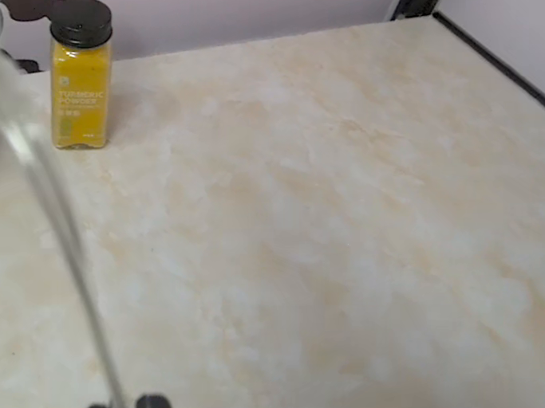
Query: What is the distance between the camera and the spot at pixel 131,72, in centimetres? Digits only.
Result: 48.5
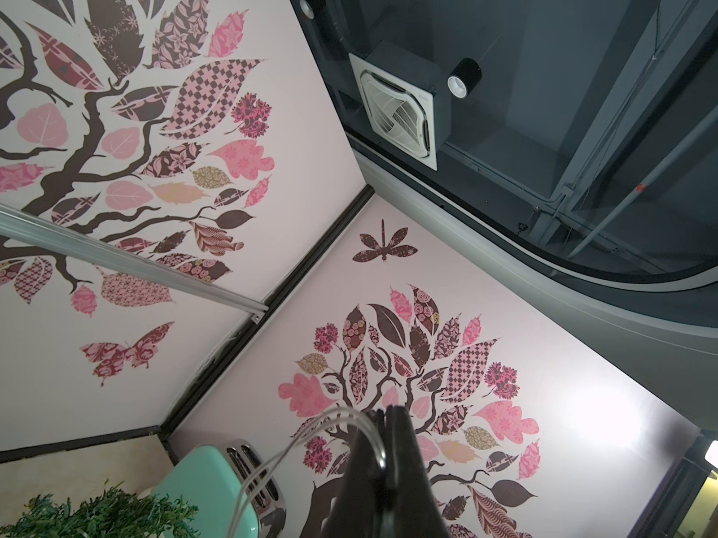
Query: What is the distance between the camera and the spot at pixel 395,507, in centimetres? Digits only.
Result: 6.1
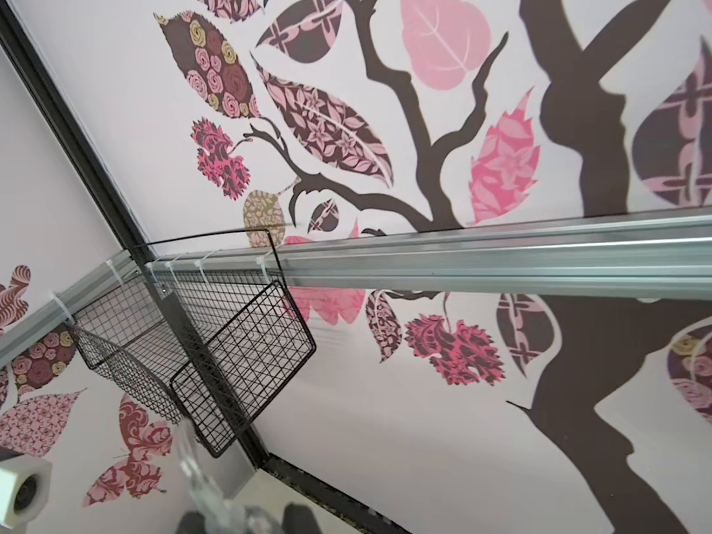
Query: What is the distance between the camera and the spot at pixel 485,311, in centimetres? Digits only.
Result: 38.4
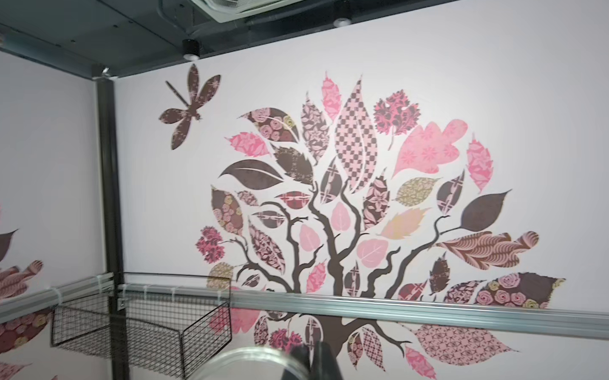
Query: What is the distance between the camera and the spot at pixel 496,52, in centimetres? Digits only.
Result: 51.5
